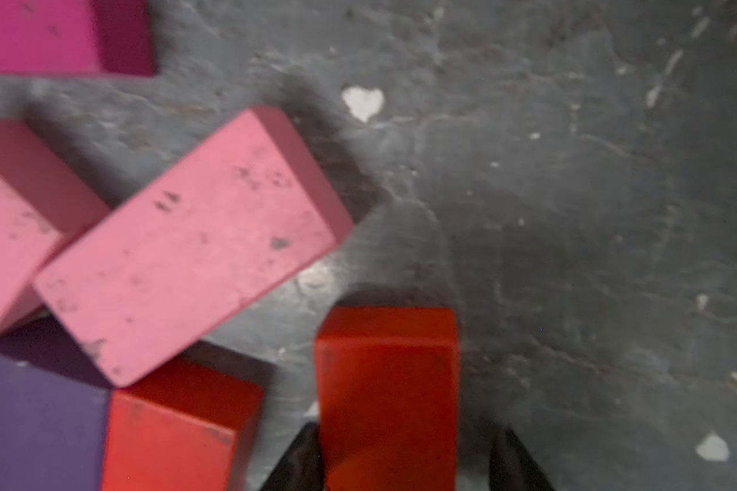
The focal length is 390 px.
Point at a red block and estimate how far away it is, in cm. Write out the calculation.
Pixel: (387, 351)
Opposite edges: (320, 436), (456, 436)
Apparent span = 456 − 320 = 136 px
Physical span ≈ 2.9 cm
Depth = focal length × physical span / apparent span = 390 × 2.9 / 136 = 8.3 cm
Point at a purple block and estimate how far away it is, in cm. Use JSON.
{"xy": [44, 387], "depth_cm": 8.7}
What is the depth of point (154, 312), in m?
0.080
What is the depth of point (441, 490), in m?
0.085
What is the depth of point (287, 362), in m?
0.099
